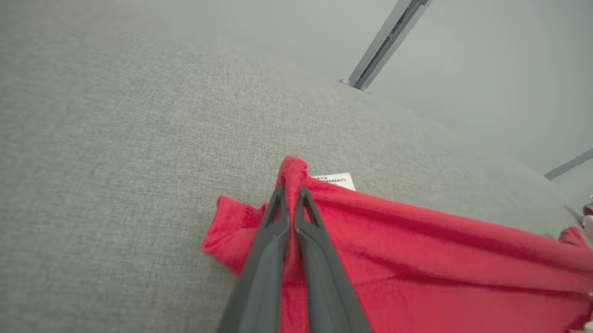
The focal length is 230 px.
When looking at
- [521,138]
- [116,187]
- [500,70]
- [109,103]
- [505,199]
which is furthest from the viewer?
[521,138]

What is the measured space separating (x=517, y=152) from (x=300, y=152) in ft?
3.742

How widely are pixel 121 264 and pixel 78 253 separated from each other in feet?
0.061

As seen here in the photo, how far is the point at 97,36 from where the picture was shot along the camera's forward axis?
0.602 feet

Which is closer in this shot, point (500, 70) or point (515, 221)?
point (515, 221)

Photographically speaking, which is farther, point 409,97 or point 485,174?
point 409,97

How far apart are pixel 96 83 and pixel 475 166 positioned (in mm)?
428

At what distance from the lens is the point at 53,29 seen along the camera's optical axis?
171 mm

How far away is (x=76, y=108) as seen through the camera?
13.4cm

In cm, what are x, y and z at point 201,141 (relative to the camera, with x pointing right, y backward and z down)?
(-6.4, -15.3, -2.5)

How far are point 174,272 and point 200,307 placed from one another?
2.0 centimetres

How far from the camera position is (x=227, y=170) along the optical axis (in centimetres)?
14.7

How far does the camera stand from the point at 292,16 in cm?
52.5

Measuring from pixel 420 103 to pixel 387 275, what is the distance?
2.393 feet

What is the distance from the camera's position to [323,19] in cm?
52.9

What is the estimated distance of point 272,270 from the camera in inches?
2.62

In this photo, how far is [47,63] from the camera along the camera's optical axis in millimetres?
146

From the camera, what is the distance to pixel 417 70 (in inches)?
24.69

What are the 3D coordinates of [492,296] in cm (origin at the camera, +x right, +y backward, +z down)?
(15.0, -16.6, 9.1)

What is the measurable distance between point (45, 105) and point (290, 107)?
0.571 ft

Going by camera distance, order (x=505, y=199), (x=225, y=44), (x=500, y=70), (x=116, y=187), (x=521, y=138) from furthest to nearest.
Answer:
1. (x=521, y=138)
2. (x=500, y=70)
3. (x=505, y=199)
4. (x=225, y=44)
5. (x=116, y=187)

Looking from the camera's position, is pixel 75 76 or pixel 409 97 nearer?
pixel 75 76

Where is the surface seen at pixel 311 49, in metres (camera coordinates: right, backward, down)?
(0.038, -0.585, -0.334)
